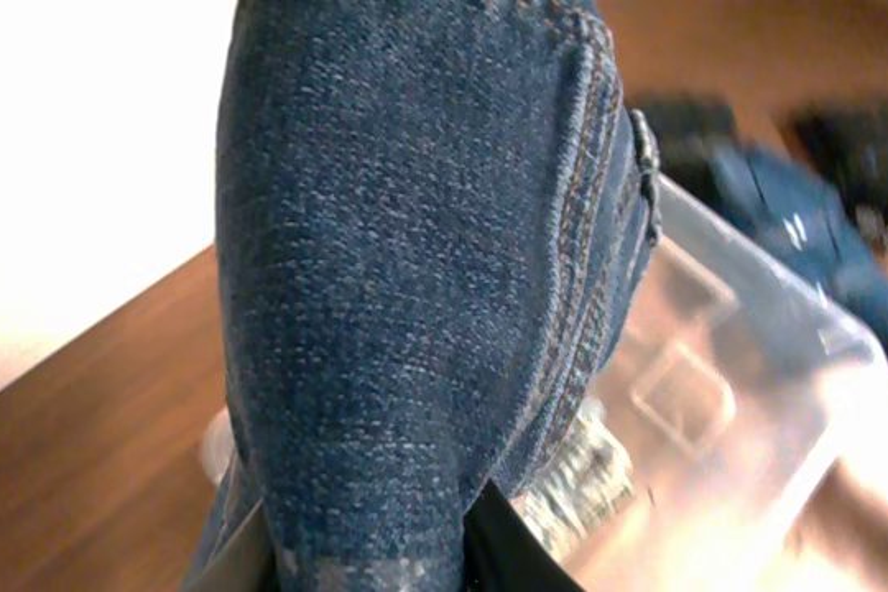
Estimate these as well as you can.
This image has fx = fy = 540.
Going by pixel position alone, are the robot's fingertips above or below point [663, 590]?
above
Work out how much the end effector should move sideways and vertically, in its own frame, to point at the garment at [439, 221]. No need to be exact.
0.01 m to the right and 0.05 m up
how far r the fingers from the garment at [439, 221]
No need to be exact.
0.05 m
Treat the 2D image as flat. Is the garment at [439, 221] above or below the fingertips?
above
